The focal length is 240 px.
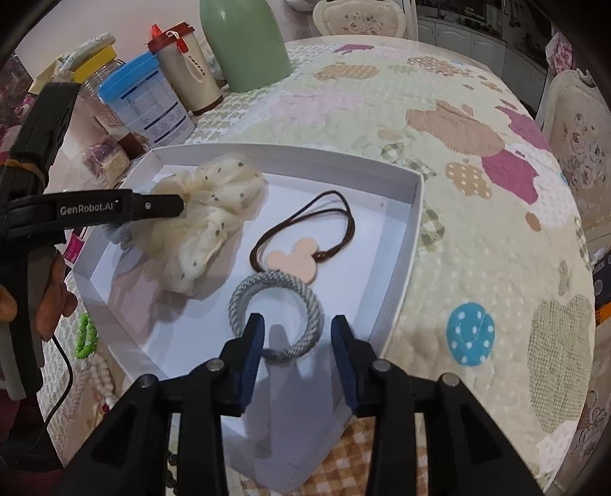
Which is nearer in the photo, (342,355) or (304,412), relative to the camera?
(342,355)

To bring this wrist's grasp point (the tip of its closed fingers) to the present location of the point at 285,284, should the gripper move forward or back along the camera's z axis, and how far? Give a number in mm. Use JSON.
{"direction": "forward", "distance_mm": 20}

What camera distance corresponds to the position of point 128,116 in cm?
23.0

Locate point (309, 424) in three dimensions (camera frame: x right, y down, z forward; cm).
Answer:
(0.9, 9.7, 11.4)

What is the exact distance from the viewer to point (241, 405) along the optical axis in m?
0.063

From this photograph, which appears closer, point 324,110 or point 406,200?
point 406,200

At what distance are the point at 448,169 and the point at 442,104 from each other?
14.3 cm

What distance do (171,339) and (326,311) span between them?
123mm

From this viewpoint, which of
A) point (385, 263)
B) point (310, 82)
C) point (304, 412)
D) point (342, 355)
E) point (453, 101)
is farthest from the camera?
point (310, 82)

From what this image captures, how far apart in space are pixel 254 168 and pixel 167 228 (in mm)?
101

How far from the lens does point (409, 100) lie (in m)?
0.226

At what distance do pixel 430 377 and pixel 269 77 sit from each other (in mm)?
471

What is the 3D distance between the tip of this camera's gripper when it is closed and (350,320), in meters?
0.034

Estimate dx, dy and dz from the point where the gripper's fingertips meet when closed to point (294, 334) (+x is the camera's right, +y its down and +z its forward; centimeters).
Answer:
(-0.1, 1.0, 1.2)

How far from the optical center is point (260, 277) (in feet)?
0.493

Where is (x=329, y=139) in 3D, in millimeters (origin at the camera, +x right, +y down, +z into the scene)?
(36, -127, 217)

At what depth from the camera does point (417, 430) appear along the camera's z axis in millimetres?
98

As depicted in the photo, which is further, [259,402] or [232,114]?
[232,114]

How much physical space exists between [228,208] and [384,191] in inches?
4.75

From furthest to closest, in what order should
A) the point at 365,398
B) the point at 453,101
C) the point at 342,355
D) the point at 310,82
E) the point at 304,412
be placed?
the point at 310,82
the point at 453,101
the point at 304,412
the point at 342,355
the point at 365,398

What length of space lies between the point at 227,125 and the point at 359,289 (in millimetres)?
298

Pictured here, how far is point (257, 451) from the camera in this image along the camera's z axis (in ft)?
0.364

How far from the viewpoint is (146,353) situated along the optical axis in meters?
0.161

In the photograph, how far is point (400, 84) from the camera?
25.2 centimetres

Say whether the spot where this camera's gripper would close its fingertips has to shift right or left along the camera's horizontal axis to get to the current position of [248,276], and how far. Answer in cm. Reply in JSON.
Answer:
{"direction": "left", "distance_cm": 3.2}

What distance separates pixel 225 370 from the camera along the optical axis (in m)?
0.073

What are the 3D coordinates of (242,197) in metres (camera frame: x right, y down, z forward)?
(-0.041, -0.050, 0.175)
